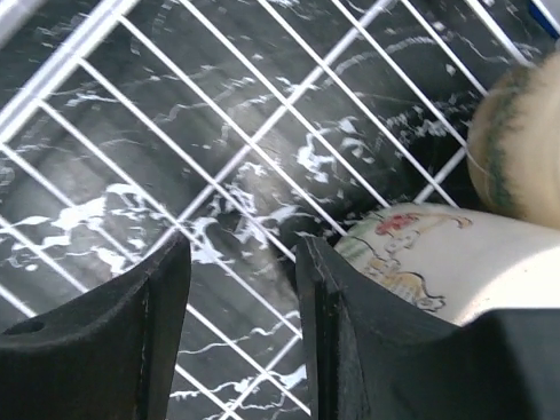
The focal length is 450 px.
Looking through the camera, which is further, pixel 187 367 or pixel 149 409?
pixel 187 367

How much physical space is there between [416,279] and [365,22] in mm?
174

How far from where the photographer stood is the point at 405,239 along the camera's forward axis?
0.580 feet

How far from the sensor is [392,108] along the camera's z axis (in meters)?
0.271

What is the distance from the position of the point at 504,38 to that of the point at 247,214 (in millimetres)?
172

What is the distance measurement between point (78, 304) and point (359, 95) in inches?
8.57

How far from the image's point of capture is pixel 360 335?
0.072 metres

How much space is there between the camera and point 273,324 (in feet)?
0.909

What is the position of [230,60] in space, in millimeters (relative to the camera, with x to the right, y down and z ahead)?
(-28, -85, 252)

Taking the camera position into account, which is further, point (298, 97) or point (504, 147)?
point (298, 97)

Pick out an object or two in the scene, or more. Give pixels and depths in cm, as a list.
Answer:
- printed cup [474, 264]: 13.6 cm

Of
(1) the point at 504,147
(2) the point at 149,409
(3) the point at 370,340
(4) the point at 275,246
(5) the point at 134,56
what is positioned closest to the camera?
(3) the point at 370,340

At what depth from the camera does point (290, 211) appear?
26.9 centimetres

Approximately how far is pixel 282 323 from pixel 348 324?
204mm

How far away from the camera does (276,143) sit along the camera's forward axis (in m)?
0.263

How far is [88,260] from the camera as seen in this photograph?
25.5 cm

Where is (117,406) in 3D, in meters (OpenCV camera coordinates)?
(-0.029, 0.035, 0.081)

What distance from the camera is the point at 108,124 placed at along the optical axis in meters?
0.246
